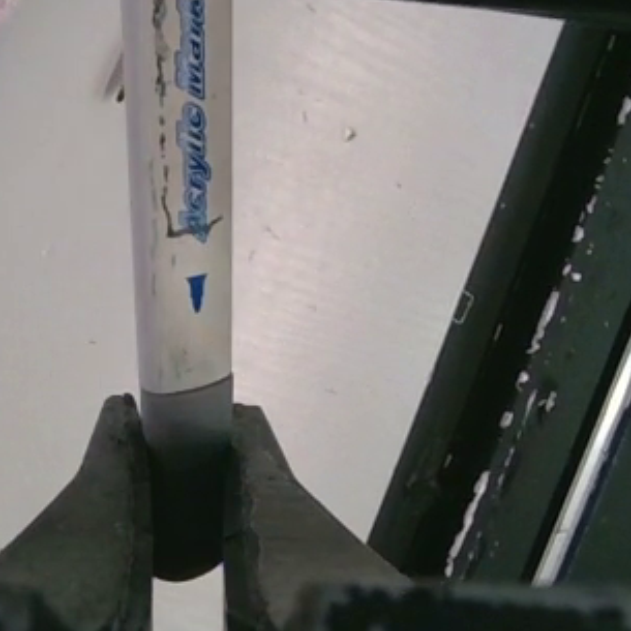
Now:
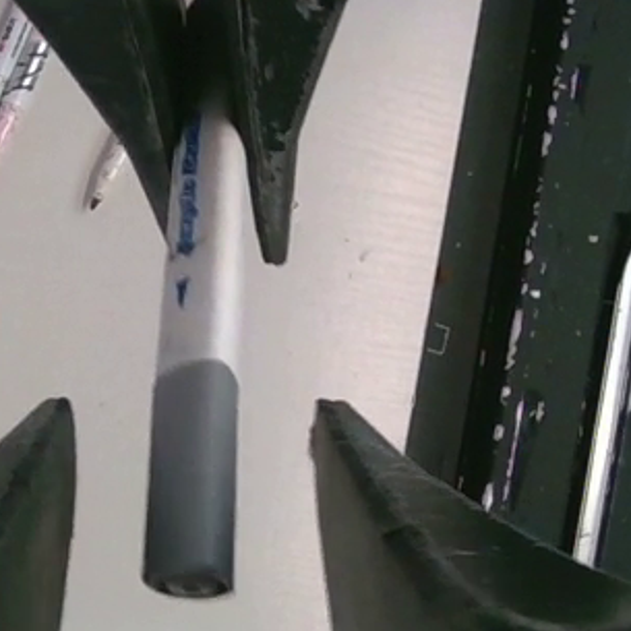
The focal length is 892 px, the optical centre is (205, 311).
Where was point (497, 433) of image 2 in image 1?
[505, 420]
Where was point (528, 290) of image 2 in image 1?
[570, 272]
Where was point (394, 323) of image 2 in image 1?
[428, 288]
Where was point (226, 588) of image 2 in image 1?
moved
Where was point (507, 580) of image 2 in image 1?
on the gripper
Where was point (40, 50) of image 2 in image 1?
out of view
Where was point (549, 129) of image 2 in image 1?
out of view
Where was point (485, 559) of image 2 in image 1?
on the gripper
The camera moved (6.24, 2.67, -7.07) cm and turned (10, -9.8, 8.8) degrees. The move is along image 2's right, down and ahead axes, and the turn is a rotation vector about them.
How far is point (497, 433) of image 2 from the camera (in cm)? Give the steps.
Same point in image 1: (505, 420)
Lens distortion: small
Without the rotation = (505, 420) rotated by (-10, 9.8, -8.8) degrees = (729, 532)
Shift in x = 729 - 497 = 232 px
Pixels from centre = 729 - 205 = 524 px
Depth = (focal length * move right - pixels from centre * move ahead) / shift = (892 * 6.24 - 524 * (-7.07)) / 232 = (5566.08 - (-3704.68)) / 232 = 9270.76 / 232 = 40.0 cm
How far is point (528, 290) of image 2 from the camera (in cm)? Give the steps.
Same point in image 1: (570, 272)
Lens distortion: small
Without the rotation = (570, 272) rotated by (-10, 9.8, -8.8) degrees = (765, 358)
Shift in x = 765 - 528 = 237 px
Pixels from centre = 765 - 205 = 560 px
Depth = (focal length * move right - pixels from centre * move ahead) / shift = (892 * 6.24 - 560 * (-7.07)) / 237 = (5566.08 - (-3959.2)) / 237 = 9525.28 / 237 = 40.2 cm
